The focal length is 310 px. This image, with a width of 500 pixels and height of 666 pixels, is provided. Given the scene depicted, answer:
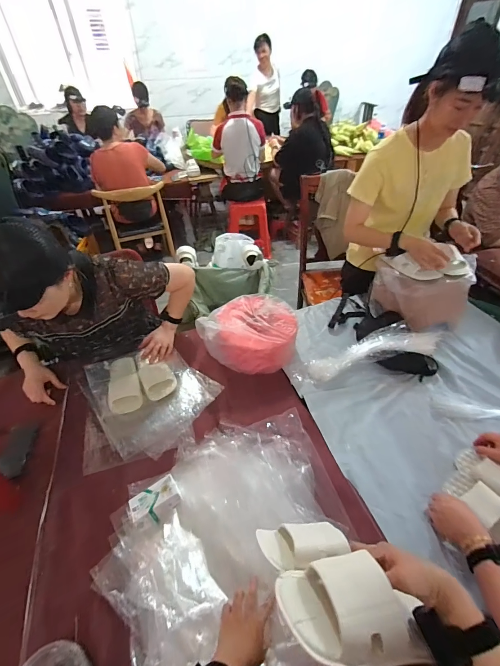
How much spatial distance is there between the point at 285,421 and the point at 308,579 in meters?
0.37

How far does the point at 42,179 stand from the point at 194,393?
216.0cm

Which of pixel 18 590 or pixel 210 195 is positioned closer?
pixel 18 590

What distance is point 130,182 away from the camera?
6.768ft

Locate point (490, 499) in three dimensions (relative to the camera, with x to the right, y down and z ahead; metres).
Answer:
(0.531, 0.367, 0.685)

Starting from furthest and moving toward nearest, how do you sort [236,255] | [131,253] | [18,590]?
[236,255], [131,253], [18,590]

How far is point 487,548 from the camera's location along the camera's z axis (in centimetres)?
56.0

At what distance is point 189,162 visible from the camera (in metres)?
2.31

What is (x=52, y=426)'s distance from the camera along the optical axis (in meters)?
0.88

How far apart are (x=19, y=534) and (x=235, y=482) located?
48.7 centimetres

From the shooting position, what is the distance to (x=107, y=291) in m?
0.87

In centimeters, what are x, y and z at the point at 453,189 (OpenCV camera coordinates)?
(69.0, -48.6, 105.3)

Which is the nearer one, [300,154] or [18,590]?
[18,590]

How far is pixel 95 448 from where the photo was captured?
2.722 ft

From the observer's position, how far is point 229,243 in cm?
156.9

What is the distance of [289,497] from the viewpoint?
0.69 m

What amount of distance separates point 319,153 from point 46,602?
2.50m

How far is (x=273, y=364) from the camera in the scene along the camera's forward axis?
0.99 metres

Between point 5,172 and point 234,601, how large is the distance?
250.5cm

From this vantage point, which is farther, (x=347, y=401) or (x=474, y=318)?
(x=474, y=318)

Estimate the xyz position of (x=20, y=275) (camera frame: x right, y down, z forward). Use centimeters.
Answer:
(-46.7, -11.8, 63.1)

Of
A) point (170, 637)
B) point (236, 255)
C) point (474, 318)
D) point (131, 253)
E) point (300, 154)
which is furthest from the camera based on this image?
point (300, 154)

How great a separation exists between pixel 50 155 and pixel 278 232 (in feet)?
5.68
